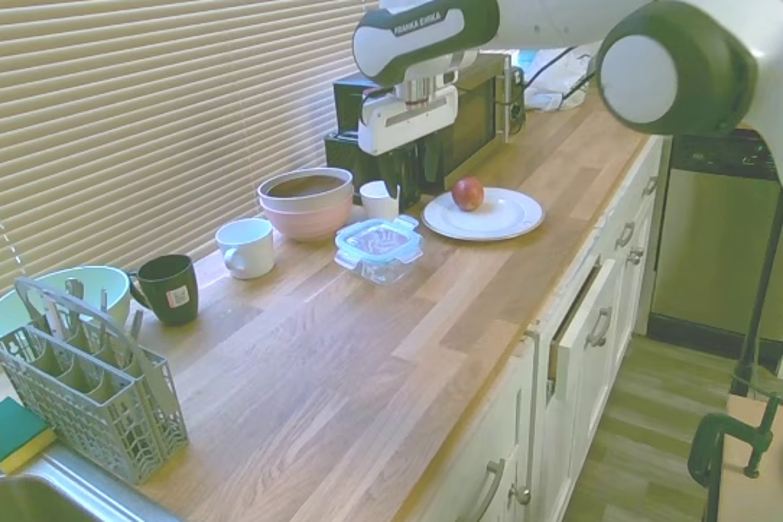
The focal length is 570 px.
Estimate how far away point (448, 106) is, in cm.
94.9
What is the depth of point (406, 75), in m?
0.72
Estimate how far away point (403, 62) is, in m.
0.68
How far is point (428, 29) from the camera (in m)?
0.63
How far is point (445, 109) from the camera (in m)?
0.95
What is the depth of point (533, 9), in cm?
55.8
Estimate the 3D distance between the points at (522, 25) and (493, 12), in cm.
3.2
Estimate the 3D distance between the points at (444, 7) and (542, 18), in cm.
10.9
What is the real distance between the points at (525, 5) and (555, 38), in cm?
4.6
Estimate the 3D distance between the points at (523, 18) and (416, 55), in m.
0.14
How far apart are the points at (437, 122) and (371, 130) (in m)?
0.14
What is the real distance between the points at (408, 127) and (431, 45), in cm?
26.5
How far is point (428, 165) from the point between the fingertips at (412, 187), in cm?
4.8
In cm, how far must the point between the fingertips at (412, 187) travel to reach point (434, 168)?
5.1
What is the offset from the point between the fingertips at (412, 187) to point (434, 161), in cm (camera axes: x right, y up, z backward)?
3.7, 4.5, 0.1
